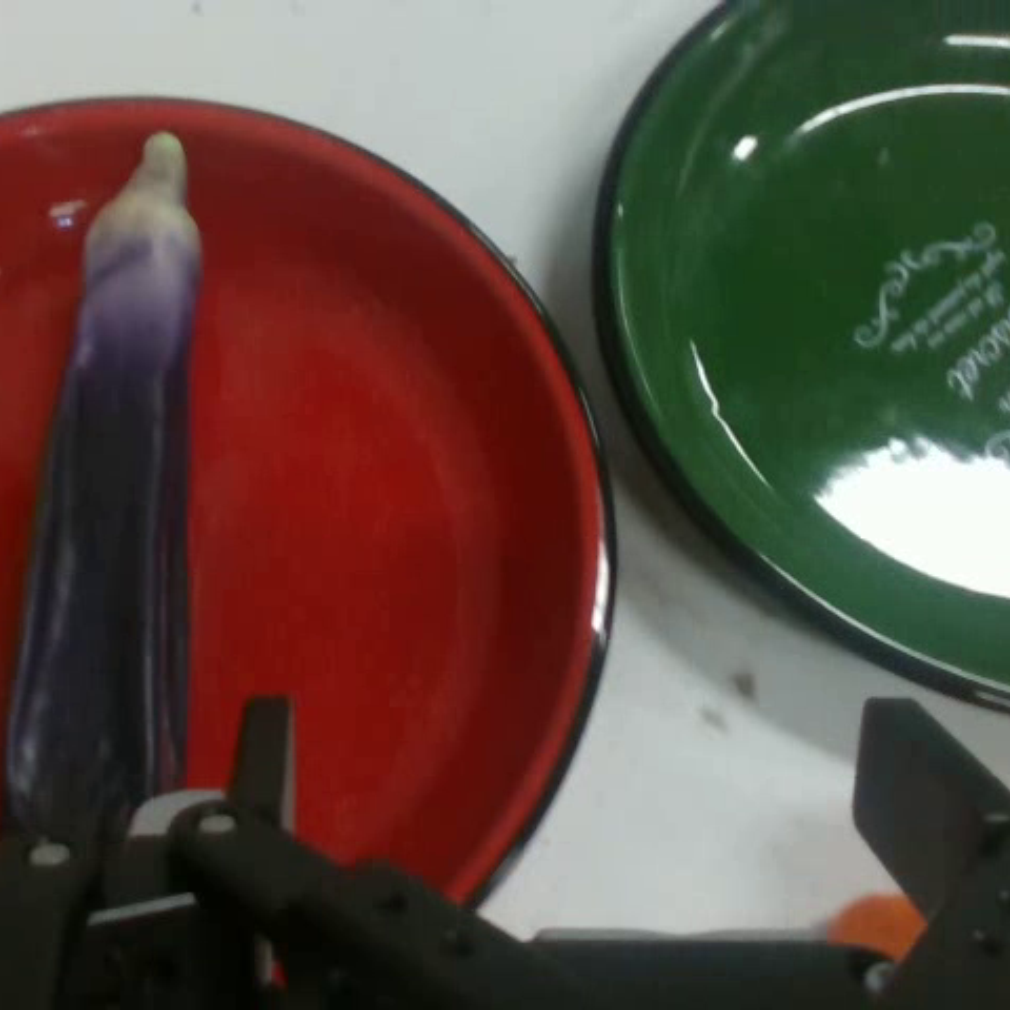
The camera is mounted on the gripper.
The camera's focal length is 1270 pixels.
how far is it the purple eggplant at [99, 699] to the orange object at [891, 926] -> 17.6 cm
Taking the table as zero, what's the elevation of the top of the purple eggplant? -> 3.8 cm
